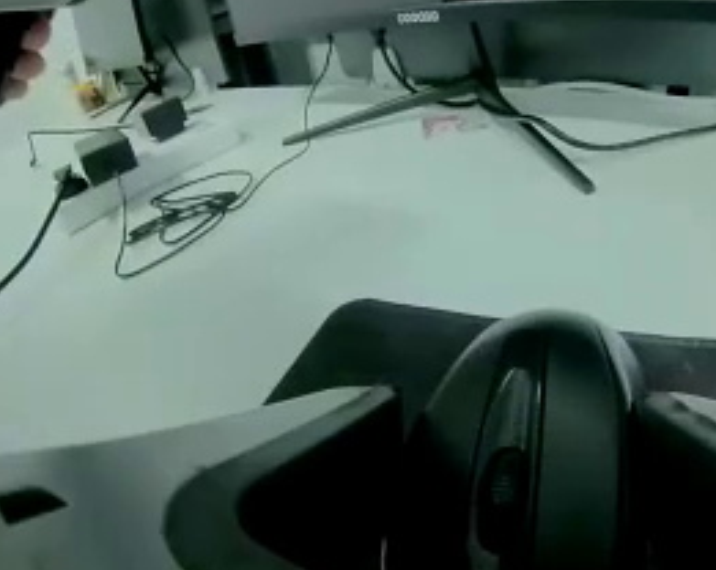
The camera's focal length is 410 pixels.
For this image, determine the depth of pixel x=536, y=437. approximately 9.8 cm
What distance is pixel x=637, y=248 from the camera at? approximately 18.2 cm
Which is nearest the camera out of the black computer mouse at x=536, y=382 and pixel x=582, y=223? the black computer mouse at x=536, y=382
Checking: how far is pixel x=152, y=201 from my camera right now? approximately 40.4 cm
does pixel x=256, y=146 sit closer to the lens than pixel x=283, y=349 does no
